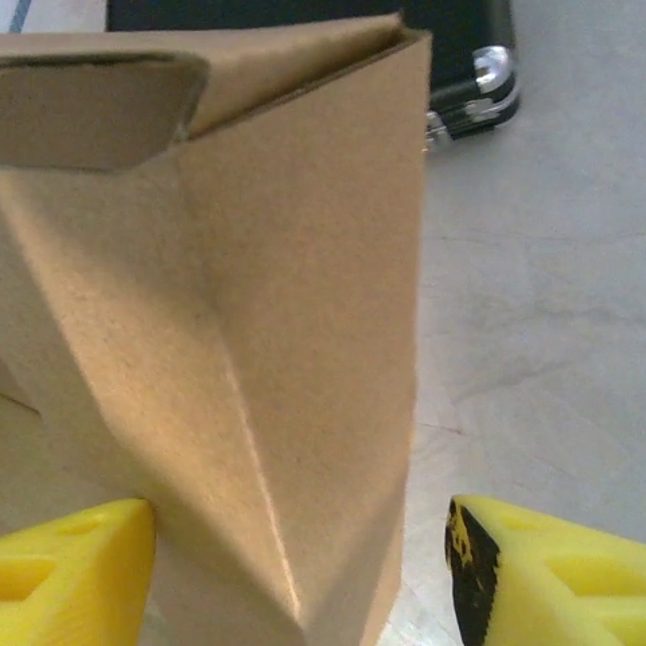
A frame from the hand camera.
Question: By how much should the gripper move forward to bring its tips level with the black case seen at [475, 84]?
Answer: about 22.2 cm

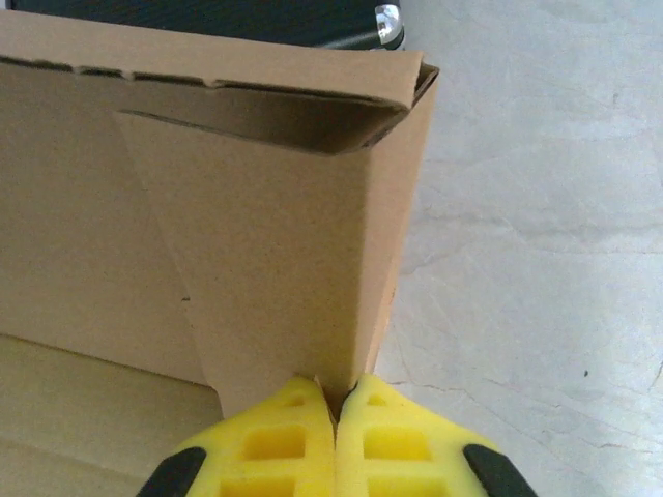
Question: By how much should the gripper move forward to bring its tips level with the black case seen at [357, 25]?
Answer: about 21.0 cm

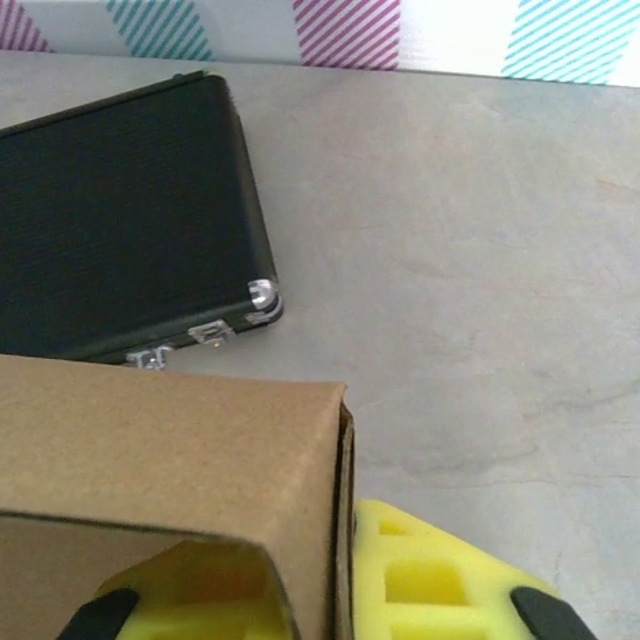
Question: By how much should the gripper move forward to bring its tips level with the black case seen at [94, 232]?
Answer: about 30.8 cm

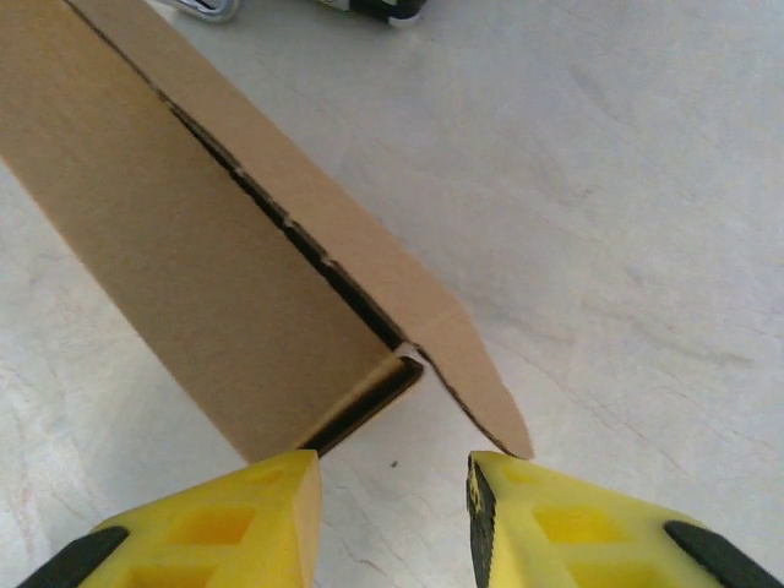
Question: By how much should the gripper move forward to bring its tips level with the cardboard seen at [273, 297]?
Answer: about 2.5 cm

